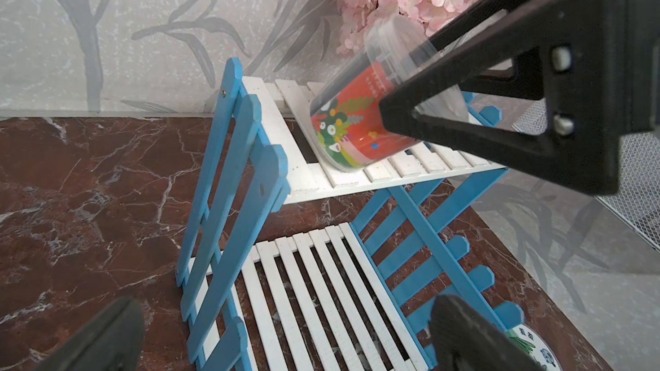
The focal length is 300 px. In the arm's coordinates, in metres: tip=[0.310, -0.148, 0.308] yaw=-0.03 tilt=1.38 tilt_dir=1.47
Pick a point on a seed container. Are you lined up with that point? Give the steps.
Seed container: pixel (356, 116)
Spot straight below the gripper: below the image
Error right in the image: about 0.031 m
Error up in the image: about 0.088 m
Image right, in the arm's axes = (cos(yaw), sin(yaw)) = (cos(-0.03), sin(-0.03)) = (1.000, -0.030)
Image up, in the arm's axes = (-sin(yaw), cos(yaw)) = (0.030, 1.000)
Move = error right * image right + error up * image up = 0.031 * (1.000, -0.030) + 0.088 * (0.030, 1.000) = (0.034, 0.087) m
Goal = tip + move = (0.310, -0.148) + (0.034, 0.087) = (0.344, -0.061) m
Distance to move = sqrt(0.034^2 + 0.087^2) = 0.093 m
Lined up (within 0.02 m)? 0.093 >= 0.02, so no
